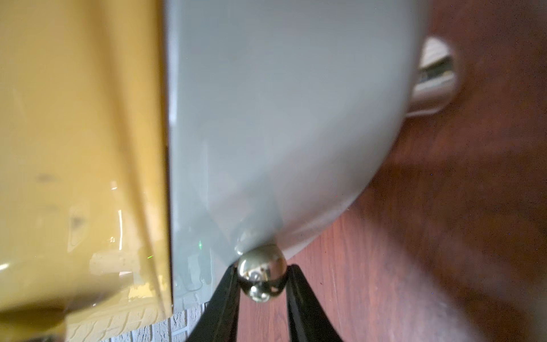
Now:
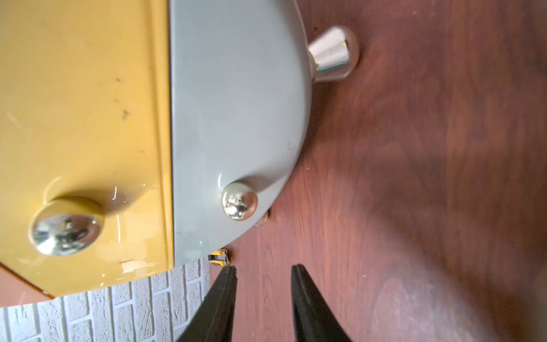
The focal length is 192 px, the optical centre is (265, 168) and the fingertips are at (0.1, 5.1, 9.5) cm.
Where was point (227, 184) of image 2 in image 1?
[247, 250]
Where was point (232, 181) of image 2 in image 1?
[254, 246]
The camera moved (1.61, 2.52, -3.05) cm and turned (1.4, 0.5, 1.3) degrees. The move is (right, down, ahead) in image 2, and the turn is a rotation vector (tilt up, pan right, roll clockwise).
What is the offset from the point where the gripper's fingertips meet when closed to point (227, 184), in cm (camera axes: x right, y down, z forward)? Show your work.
Match in image 1: (247, 250)
Lens distortion: small
Corrected for the turn = (247, 250) rotated by (-1.4, -0.5, -1.3) degrees = (247, 256)
Parallax in y = 256 - 184 = 72 px
Pixels from centre = 256 - 168 = 88 px
Depth = (focal length * move down - pixels from centre * move ahead) / parallax = (192 * 2.52 - 88 * (-3.05)) / 72 = (483.84 - (-268.4)) / 72 = 752.24 / 72 = 10.4 cm
Right of the camera = (x - centre x) * depth / focal length = (227 - 265) * 10.4 / 192 = -2.1 cm
Down from the camera = (y - centre y) * depth / focal length = (184 - 168) * 10.4 / 192 = 0.9 cm
From the fingertips = (right, down, depth) - fingertips = (-2.1, 0.9, 10.4) - (0.1, 5.1, 9.5) = (-2.2, -4.2, 0.9) cm
If I closed now, would that point be between the fingertips? no
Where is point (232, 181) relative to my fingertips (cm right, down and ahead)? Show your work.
Match in image 1: (254, 246)
Lens distortion: small
Corrected for the turn = (254, 246) rotated by (-1.4, -0.5, -1.3) degrees = (254, 252)
Parallax in y = 252 - 181 = 71 px
Pixels from centre = 252 - 168 = 84 px
Depth = (focal length * move down - pixels from centre * move ahead) / parallax = (192 * 2.52 - 84 * (-3.05)) / 71 = (483.84 - (-256.2)) / 71 = 740.04 / 71 = 10.4 cm
Right of the camera = (x - centre x) * depth / focal length = (232 - 265) * 10.4 / 192 = -1.8 cm
Down from the camera = (y - centre y) * depth / focal length = (181 - 168) * 10.4 / 192 = 0.7 cm
From the fingertips = (right, down, depth) - fingertips = (-1.8, 0.7, 10.4) - (0.1, 5.1, 9.5) = (-1.9, -4.4, 0.9) cm
If I closed now, would that point be between the fingertips? no
